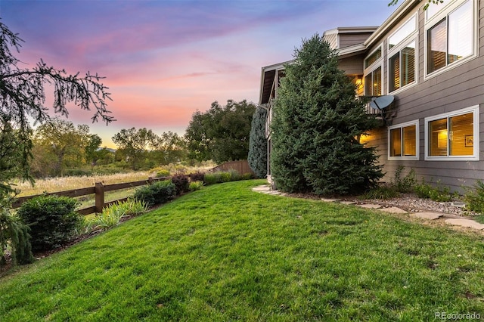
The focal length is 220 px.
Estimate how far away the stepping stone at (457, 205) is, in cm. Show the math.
Edges: (450, 204), (465, 205)
Real size ≈ 33.7 cm
Size in the image = √((465 − 450)² + (205 − 204)²) = 15 px
Distance from the camera = focal length × real size ÷ size in the image = 220 × 33.7 ÷ 15 = 494.3 cm
